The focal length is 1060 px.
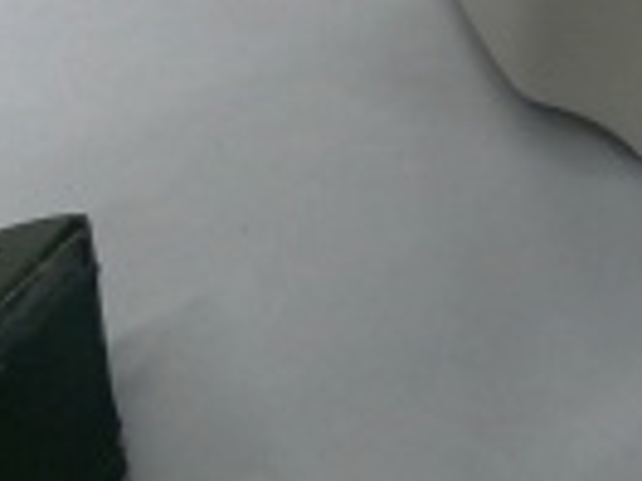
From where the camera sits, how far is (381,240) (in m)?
0.112

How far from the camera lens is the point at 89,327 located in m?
0.090

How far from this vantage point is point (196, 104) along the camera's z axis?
123 millimetres

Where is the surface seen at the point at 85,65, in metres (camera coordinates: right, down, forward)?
(-0.026, -0.020, 0.127)

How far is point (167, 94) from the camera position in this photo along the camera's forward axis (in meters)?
0.124

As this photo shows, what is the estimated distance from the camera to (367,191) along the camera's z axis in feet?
0.378

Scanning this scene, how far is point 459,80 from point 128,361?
0.048m

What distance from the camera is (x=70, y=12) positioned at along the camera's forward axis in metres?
0.131

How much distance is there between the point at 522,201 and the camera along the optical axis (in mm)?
113

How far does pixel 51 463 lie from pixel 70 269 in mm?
15

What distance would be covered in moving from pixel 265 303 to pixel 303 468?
0.71 inches

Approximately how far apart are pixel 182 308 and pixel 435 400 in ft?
0.091

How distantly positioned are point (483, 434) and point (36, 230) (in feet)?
0.147

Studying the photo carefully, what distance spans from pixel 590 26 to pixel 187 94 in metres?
0.047

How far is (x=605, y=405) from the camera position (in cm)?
10.1

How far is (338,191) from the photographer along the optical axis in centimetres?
11.6

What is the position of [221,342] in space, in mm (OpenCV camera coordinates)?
(-10, 10, 109)

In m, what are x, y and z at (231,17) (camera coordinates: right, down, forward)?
(-0.010, -0.026, 0.128)
